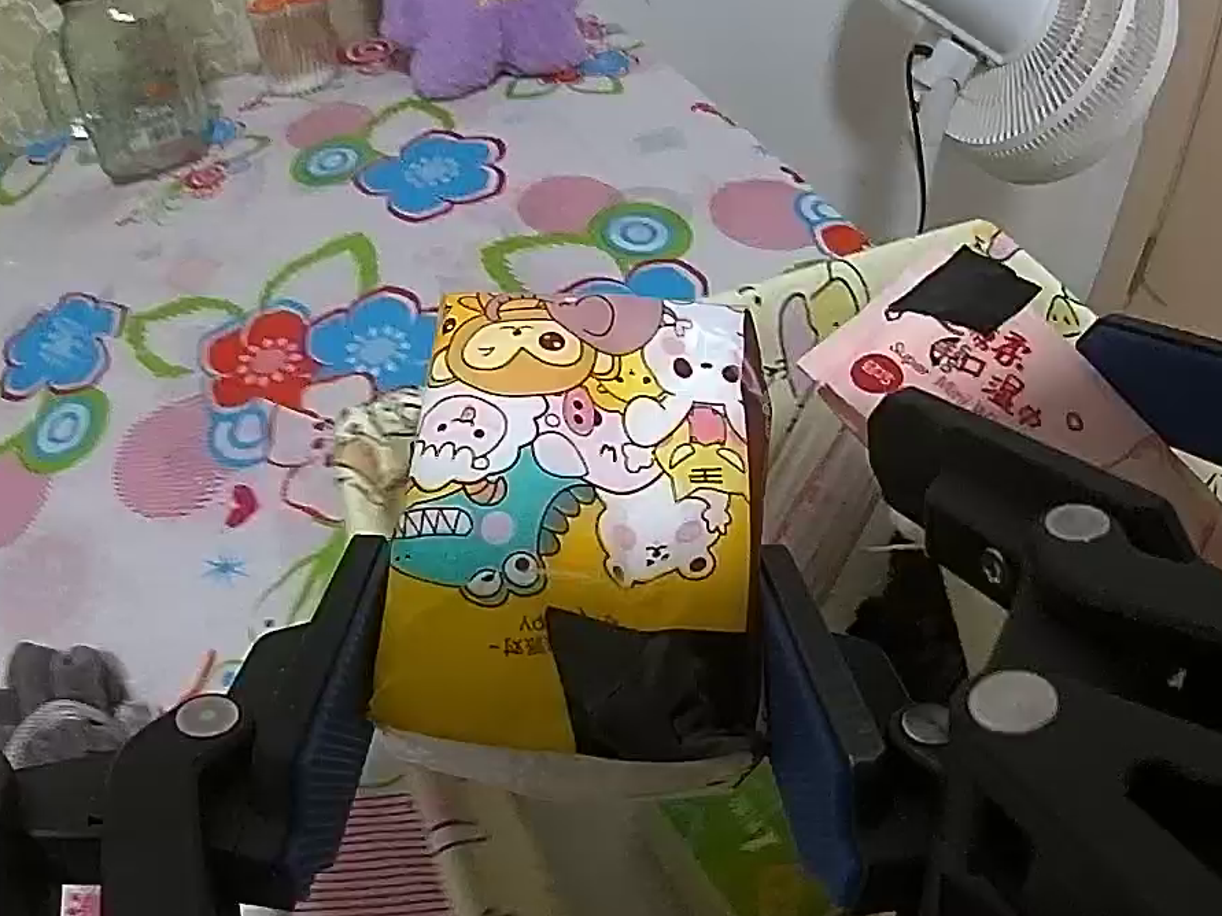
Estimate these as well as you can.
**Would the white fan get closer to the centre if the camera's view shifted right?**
yes

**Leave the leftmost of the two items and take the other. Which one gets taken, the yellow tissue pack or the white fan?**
the white fan

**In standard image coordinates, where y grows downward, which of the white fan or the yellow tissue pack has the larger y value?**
the yellow tissue pack

